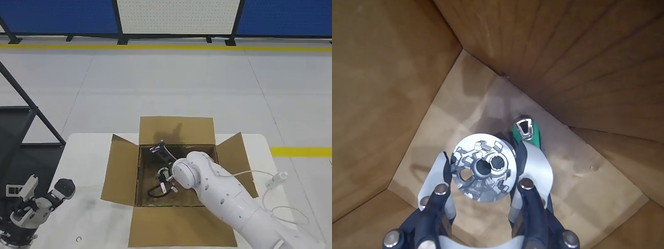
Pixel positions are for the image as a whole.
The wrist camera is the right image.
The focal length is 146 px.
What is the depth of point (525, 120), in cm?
15.2
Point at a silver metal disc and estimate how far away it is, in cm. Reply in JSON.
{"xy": [483, 179], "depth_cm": 11.6}
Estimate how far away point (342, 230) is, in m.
0.140
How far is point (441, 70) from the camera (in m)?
0.150
